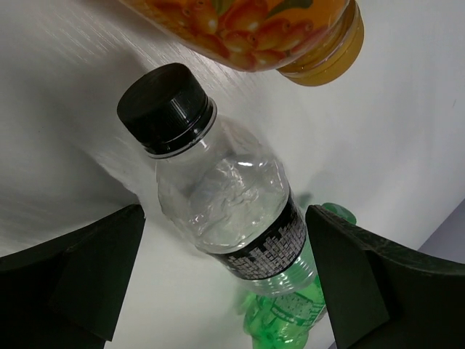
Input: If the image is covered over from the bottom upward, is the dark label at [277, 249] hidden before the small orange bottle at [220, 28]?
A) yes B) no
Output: A
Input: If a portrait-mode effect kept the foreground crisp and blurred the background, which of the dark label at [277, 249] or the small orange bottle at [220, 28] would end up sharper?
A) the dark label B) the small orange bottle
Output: B
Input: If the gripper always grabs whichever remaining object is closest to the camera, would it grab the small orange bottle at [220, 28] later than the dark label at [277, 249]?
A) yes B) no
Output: B
